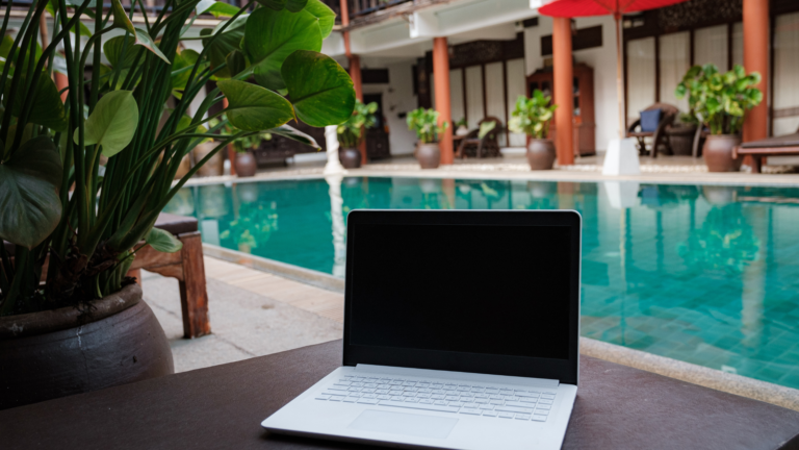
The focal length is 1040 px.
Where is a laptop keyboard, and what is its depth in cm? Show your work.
Pixel: (443, 397)
Edge pixels: (325, 389), (551, 405)
Apparent span = sqrt((551 - 325)**2 + (405 - 389)**2) = 227 px
Physical span ~ 30.0 cm
Distance from the camera = focal length * physical span / apparent span = 1040 * 30.0 / 227 = 137.4 cm
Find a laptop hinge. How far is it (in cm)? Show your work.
Pixel: (459, 376)
Edge pixels: (355, 368), (559, 384)
Apparent span = sqrt((559 - 355)**2 + (384 - 368)**2) = 205 px
Physical span ~ 27.8 cm
Distance from the camera = focal length * physical span / apparent span = 1040 * 27.8 / 205 = 141.0 cm
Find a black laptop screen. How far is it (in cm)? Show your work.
Pixel: (461, 288)
Edge pixels: (353, 283), (567, 294)
Apparent span = sqrt((567 - 353)**2 + (294 - 283)**2) = 214 px
Physical span ~ 30.3 cm
Distance from the camera = focal length * physical span / apparent span = 1040 * 30.3 / 214 = 147.3 cm
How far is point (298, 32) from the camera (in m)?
1.811
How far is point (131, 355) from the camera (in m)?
1.882
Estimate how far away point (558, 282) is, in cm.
142.4
